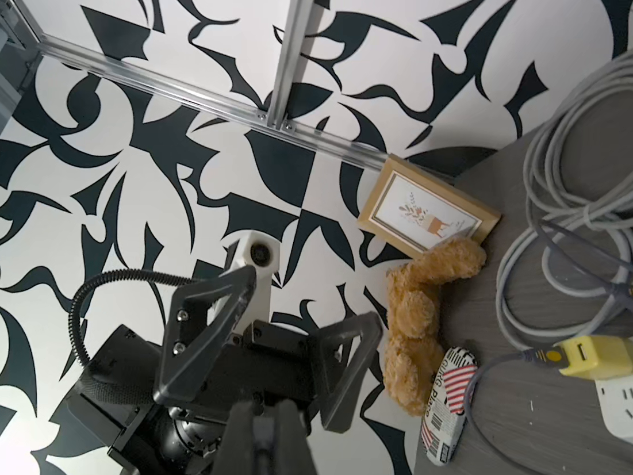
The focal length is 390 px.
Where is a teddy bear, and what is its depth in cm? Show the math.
Location: (454, 260)
Edges: (387, 389), (447, 238)
Size in pixels = sqrt((447 - 387)**2 + (389 - 238)**2) = 162 px
Real size ~ 25.1 cm
Depth = focal length * real size / size in pixels = 390 * 25.1 / 162 = 60.4 cm
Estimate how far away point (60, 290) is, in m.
0.717
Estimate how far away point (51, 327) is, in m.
0.698
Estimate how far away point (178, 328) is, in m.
0.242
